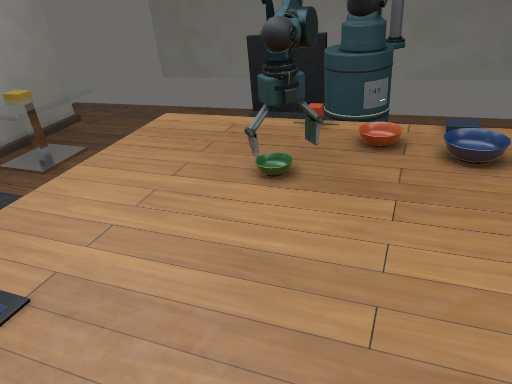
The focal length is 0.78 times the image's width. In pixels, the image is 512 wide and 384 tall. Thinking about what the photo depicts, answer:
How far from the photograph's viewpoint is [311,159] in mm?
1202

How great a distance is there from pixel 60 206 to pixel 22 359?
0.52 meters

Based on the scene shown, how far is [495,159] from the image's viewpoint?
3.485 feet

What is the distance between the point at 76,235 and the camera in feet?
3.10

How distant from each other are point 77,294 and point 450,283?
0.69 m

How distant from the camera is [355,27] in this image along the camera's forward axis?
62.74 inches

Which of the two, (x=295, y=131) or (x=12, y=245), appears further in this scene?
(x=295, y=131)

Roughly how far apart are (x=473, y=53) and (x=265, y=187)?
4.30 metres

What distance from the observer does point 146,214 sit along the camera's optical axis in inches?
39.43

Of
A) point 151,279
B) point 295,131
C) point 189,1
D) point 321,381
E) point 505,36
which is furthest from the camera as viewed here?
point 189,1

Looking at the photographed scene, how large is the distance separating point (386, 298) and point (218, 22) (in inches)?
205.09

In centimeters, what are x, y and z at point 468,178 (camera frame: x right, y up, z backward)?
(54.2, 3.4, -102.2)

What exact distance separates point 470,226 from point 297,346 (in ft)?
1.57

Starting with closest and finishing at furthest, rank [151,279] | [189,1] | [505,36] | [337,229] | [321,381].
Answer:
1. [321,381]
2. [151,279]
3. [337,229]
4. [505,36]
5. [189,1]

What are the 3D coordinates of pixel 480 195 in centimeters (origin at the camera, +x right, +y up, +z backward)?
(53.1, -0.8, -94.7)

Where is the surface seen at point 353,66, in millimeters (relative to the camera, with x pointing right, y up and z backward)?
(398, 512, -1633)

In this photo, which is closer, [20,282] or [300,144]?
[20,282]

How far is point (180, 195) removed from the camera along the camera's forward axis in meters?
1.07

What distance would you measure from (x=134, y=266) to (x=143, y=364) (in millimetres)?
251

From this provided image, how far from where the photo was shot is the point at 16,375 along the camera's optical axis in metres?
0.61

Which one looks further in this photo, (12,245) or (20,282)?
(12,245)

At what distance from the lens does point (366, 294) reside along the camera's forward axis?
27.50 inches

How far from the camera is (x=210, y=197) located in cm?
105.0
